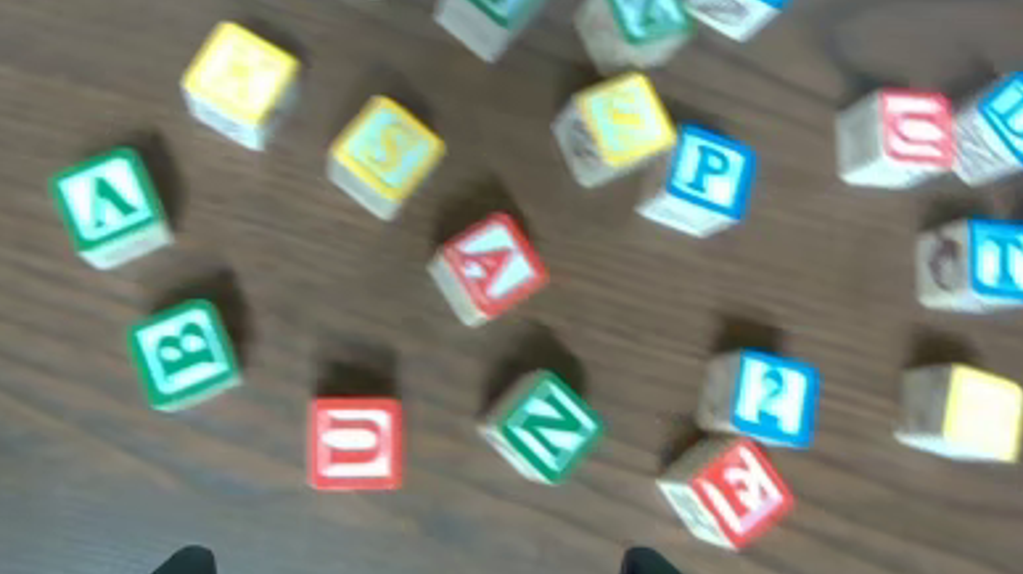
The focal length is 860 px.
Turn this picture upside down. Is the cube at pixel (387,149) then on the right or left of the yellow block at pixel (622,109)? right
In image pixels, stepping by dx = x of the yellow block at pixel (622,109) minus x of the cube at pixel (387,149) moves you which way, right or left? right
